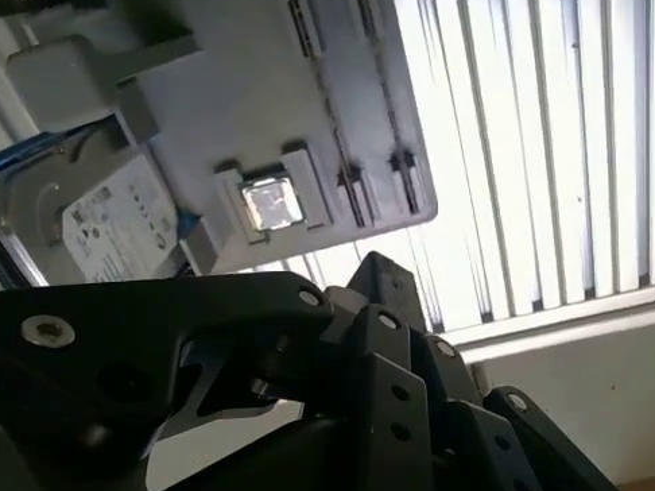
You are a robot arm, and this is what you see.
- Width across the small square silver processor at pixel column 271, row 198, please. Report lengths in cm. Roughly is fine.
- around 3 cm
